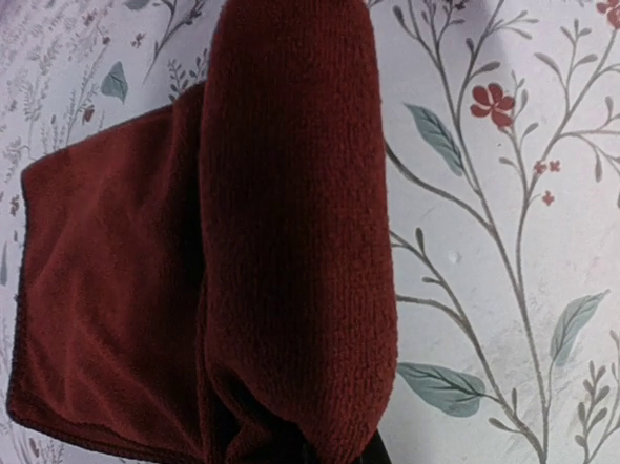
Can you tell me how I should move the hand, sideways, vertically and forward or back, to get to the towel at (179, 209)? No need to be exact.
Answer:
5 cm left; 5 cm up; 4 cm forward.
